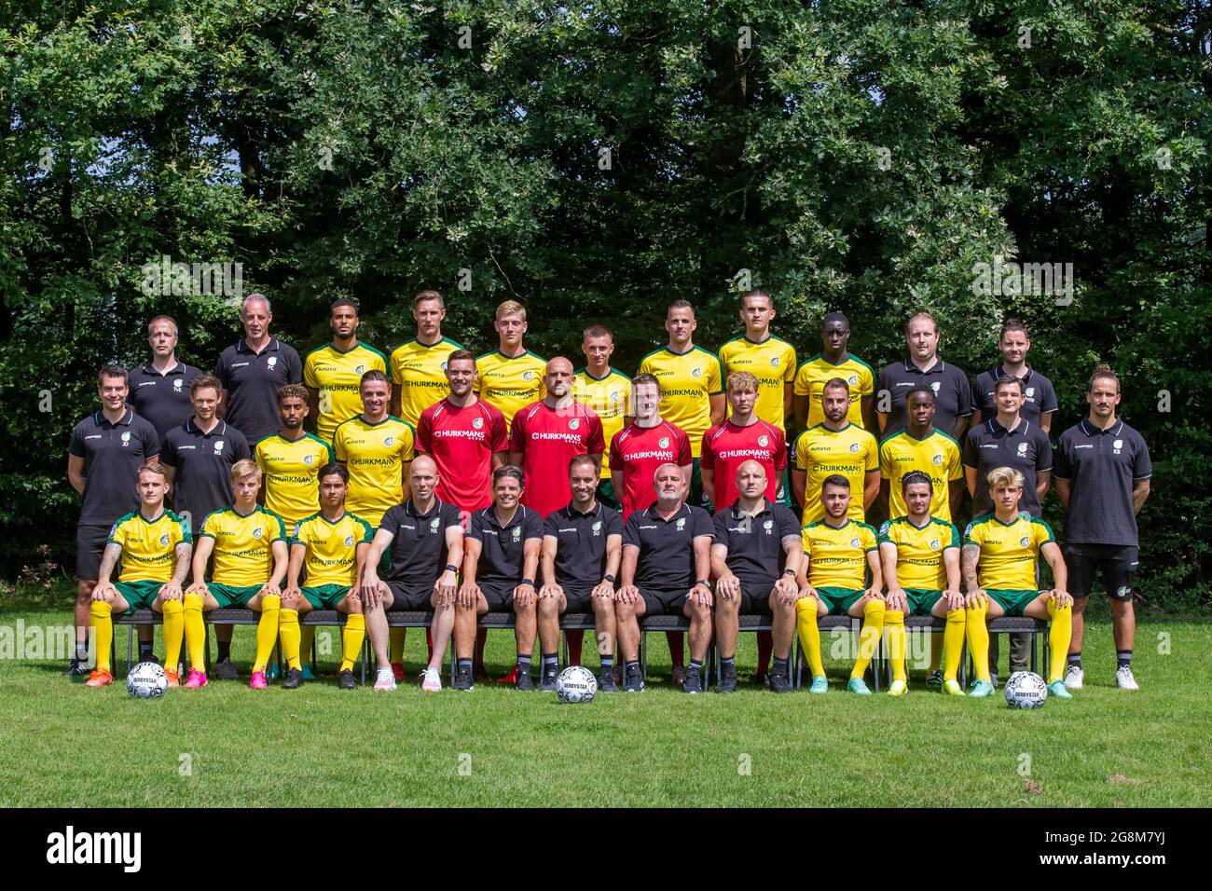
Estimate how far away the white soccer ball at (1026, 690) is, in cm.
815.6
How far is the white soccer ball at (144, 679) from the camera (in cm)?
848.4
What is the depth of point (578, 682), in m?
8.273
